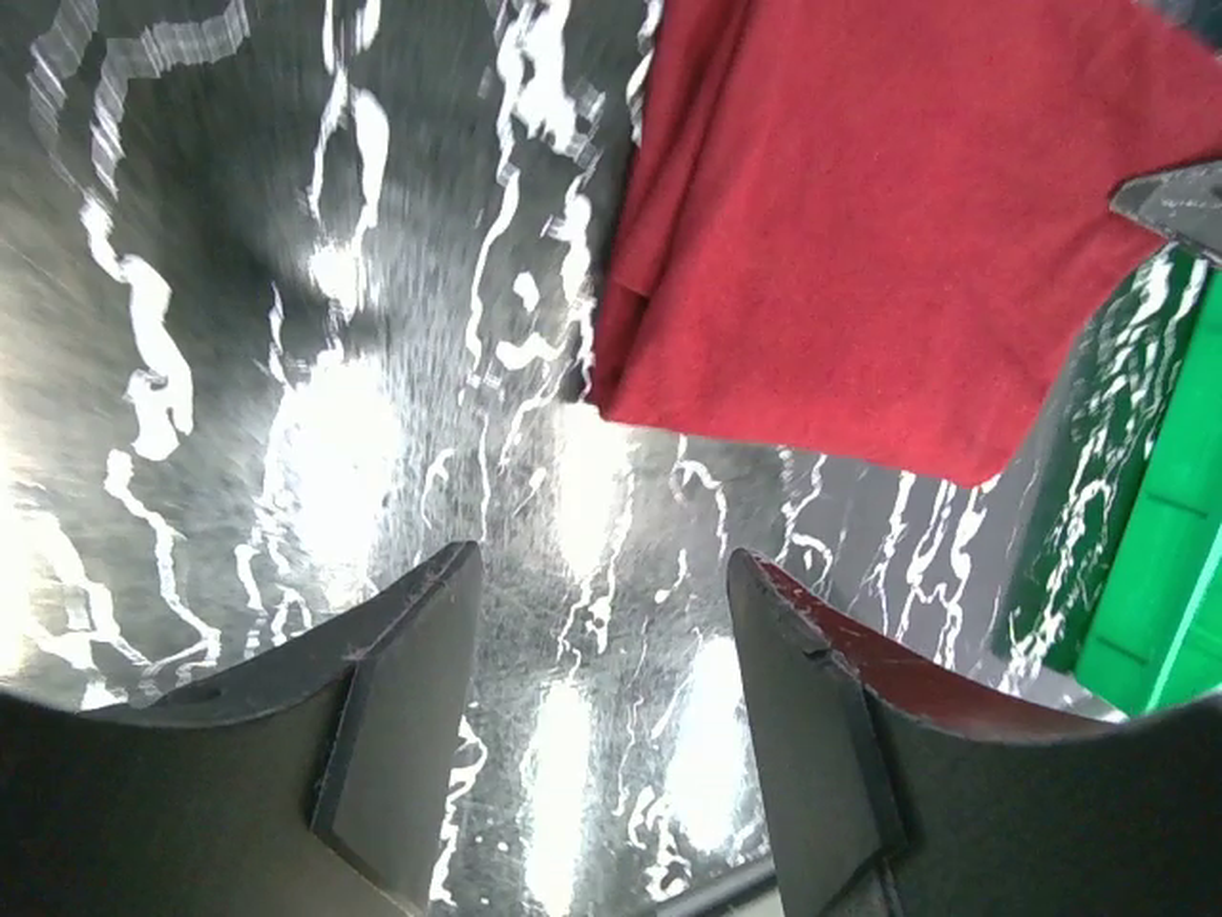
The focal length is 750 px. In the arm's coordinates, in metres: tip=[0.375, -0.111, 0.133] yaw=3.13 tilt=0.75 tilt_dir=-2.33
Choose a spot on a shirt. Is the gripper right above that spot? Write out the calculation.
Shirt: at (881, 209)
Spot straight below the gripper: (414, 419)
Gap right in the picture ≈ 0.185 m
Gap up in the picture ≈ 0.066 m
Picture right, in the arm's axes = (cos(yaw), sin(yaw)) = (cos(3.13), sin(3.13)) = (-1.000, 0.012)
Picture up, in the arm's axes = (-sin(yaw), cos(yaw)) = (-0.012, -1.000)
Move = gap right × picture right + gap up × picture up = 0.185 × (-1.000, 0.012) + 0.066 × (-0.012, -1.000) = (-0.186, -0.064) m
New position = tip + move = (0.375, -0.111) + (-0.186, -0.064) = (0.189, -0.175) m
Length of the move = √((-0.186)² + (-0.064)²) = 0.197 m
Lined up (within 0.02 m)? 0.197 ≥ 0.02, so no
